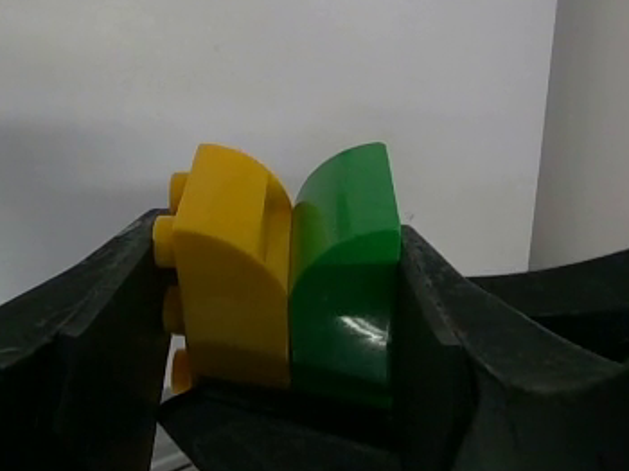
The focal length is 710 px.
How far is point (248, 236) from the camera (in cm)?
12.3
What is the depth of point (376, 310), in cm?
12.9
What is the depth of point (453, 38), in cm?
57.3
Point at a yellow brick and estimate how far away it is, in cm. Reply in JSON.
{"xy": [227, 284], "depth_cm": 12.4}
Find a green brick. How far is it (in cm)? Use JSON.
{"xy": [347, 275], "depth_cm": 12.5}
